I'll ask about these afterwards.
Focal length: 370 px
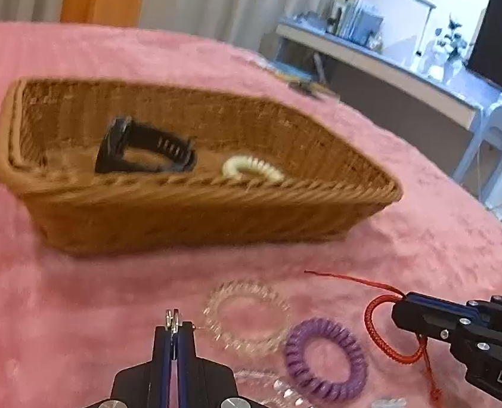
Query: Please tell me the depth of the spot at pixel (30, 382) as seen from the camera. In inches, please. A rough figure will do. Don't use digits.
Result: five inches
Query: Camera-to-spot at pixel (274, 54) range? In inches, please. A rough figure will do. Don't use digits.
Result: eighty-seven inches
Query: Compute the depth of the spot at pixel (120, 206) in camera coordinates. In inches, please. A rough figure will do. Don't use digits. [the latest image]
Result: six inches
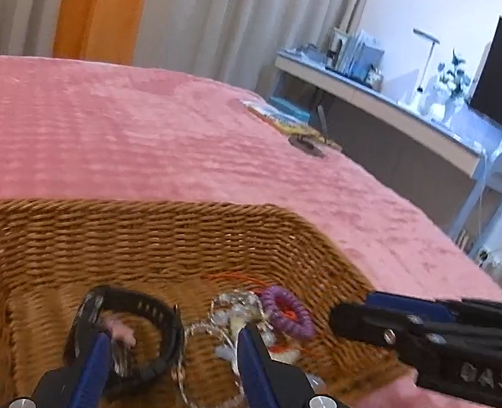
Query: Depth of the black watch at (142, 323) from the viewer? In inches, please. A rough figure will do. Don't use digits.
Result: eight inches
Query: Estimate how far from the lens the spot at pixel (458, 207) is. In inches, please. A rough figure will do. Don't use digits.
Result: fifty-nine inches
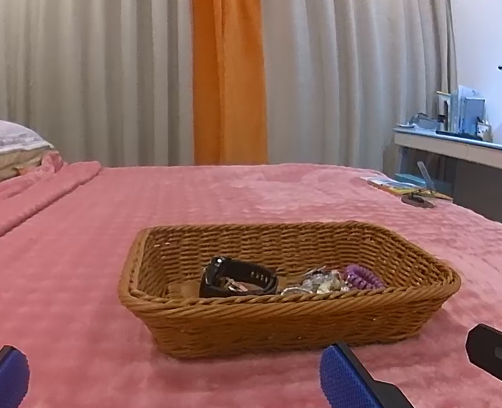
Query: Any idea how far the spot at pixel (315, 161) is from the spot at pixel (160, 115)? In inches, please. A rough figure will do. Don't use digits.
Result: thirty-seven inches
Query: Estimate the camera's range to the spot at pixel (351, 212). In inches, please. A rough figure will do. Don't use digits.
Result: twenty-nine inches
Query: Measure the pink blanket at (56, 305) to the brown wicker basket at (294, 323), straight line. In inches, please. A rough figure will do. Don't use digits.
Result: nine inches
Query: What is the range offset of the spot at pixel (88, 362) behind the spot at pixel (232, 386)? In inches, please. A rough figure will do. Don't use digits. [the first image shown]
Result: two inches
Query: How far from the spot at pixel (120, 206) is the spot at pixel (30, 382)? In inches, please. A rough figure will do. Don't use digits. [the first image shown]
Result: three inches
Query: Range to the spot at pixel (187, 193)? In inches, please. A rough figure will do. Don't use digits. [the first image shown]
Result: seven inches
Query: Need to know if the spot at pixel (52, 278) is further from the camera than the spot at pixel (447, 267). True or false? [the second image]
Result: false
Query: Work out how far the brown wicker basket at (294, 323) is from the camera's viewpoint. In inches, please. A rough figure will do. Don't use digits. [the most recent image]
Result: ten inches
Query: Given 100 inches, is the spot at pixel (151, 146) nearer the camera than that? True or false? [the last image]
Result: true
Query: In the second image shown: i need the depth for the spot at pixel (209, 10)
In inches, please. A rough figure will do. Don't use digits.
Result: seventy-two inches
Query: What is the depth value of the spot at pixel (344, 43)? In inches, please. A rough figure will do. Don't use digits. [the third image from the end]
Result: sixty-six inches
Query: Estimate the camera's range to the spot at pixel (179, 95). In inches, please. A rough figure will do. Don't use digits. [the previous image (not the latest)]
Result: thirty-seven inches
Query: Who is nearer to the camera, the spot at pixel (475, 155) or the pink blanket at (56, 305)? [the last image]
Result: the pink blanket at (56, 305)
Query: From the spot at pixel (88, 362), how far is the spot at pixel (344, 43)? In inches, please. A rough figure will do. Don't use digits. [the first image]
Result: seventy-three inches
